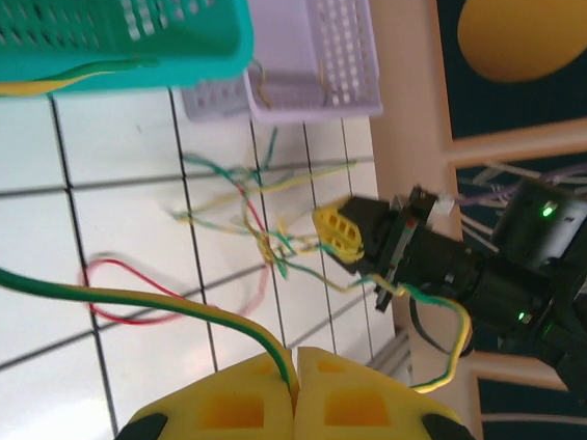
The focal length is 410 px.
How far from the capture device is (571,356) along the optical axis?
0.944 feet

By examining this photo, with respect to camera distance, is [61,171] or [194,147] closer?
[61,171]

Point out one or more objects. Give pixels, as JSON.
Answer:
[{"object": "yellow-green cable", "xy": [165, 305]}]

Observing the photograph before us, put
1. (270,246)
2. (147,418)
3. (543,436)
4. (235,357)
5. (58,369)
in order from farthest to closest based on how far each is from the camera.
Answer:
(543,436)
(270,246)
(235,357)
(58,369)
(147,418)

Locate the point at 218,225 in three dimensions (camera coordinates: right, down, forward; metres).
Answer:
(-0.070, 0.005, 0.384)

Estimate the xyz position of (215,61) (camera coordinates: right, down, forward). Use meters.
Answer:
(-0.047, -0.096, 0.246)

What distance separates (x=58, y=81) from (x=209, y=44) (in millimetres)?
128

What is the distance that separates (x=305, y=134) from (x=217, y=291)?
9.22 inches

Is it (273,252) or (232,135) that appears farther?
(273,252)

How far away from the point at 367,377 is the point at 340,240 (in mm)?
298

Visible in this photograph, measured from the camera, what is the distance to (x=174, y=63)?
8.68 inches

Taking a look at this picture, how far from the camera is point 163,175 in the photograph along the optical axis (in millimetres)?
337

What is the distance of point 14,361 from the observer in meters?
0.24

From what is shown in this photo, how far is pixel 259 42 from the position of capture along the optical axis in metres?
0.44

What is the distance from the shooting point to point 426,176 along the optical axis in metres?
0.69

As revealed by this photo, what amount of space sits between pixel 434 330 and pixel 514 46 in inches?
18.40

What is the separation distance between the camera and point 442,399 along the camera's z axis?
0.73 m

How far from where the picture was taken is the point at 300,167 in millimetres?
499
